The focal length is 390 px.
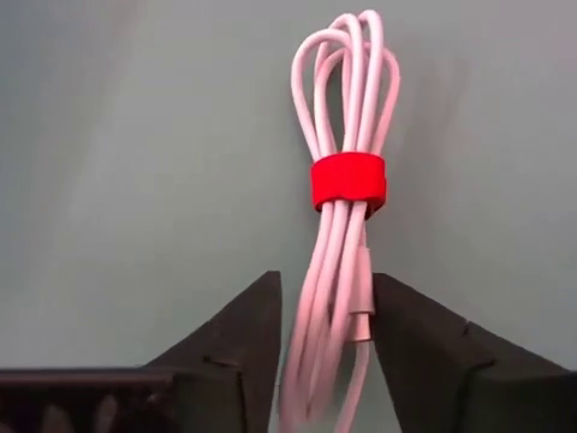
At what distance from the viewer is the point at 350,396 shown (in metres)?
0.114

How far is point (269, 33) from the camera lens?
0.441ft

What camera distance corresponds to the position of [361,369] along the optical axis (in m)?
0.113

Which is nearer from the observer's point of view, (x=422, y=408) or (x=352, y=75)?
(x=422, y=408)

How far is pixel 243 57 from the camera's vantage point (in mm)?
132

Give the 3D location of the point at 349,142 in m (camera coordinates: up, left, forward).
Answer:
(0.020, -0.016, 0.105)

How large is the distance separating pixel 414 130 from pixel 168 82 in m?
0.085

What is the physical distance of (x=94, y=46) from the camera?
125 millimetres

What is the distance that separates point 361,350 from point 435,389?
0.155 feet

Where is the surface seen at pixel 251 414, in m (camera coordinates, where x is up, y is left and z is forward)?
(-0.033, 0.006, 0.065)

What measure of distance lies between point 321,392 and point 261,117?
0.086 m

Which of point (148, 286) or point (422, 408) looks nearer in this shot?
point (422, 408)

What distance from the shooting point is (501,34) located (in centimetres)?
14.7

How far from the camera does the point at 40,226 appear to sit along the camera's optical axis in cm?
11.6

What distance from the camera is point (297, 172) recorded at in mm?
129

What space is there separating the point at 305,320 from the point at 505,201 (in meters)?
0.090
